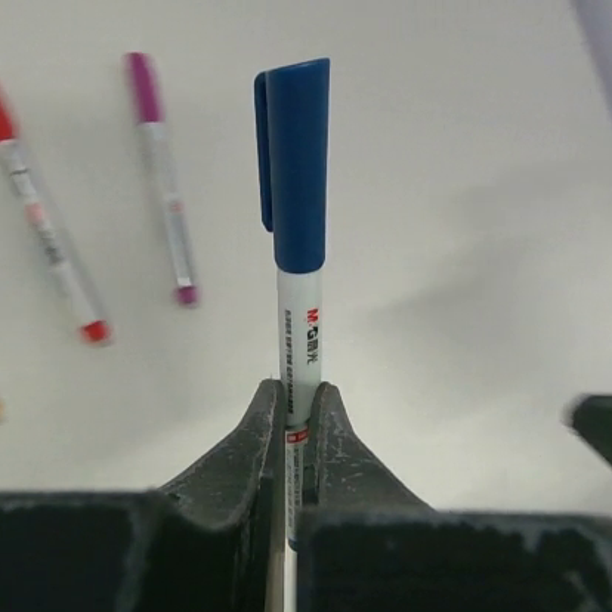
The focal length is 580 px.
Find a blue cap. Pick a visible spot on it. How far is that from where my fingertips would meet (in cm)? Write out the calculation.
Where the fingertips would meet: at (334, 402), depth ≈ 14.9 cm
Blue cap: at (290, 92), depth ≈ 10.2 cm
Ahead = object depth − fingertip depth = 10.2 − 14.9 = -4.7 cm
Right of the fingertips ≈ -0.8 cm
Down from the fingertips ≈ -6.1 cm
Distance = √(ahead² + right² + down²) = √((-4.7)² + (-0.8)² + (-6.1)²) = 7.7 cm
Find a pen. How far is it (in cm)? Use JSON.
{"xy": [0, 129], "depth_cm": 26.3}
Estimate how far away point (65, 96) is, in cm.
29.3
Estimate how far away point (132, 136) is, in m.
0.309
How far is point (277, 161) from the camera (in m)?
0.110
